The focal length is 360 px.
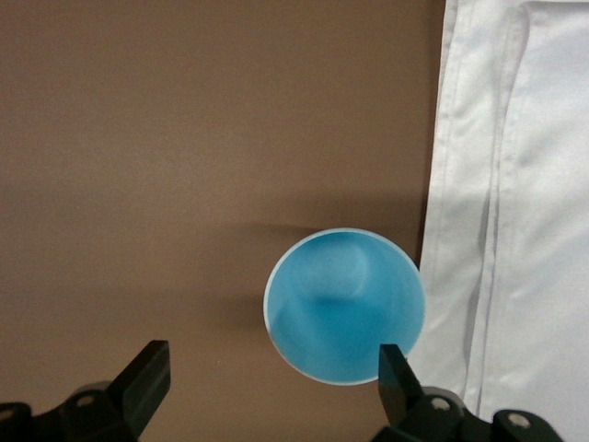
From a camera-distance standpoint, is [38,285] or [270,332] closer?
[270,332]

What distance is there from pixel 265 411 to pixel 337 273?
11.4cm

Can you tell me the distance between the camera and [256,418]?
10.16 inches

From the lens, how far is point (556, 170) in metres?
0.24

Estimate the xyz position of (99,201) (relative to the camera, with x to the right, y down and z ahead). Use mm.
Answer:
(-137, -17, 246)

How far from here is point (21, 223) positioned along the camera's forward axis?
24.8 centimetres

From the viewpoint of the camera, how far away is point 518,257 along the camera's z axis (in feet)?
0.80

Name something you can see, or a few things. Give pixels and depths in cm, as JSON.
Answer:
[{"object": "blue cup", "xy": [344, 304], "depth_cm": 24.8}]

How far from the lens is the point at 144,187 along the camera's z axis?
0.805ft

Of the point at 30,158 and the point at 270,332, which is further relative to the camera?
the point at 30,158

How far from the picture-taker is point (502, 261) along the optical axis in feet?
0.80

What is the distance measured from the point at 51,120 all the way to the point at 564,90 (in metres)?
0.34

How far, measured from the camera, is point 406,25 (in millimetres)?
235

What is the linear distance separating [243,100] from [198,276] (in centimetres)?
12.5

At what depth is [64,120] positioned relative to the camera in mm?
242

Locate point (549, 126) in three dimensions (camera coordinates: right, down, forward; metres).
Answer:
(0.169, -0.066, 0.236)

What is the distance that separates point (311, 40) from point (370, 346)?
0.648 ft
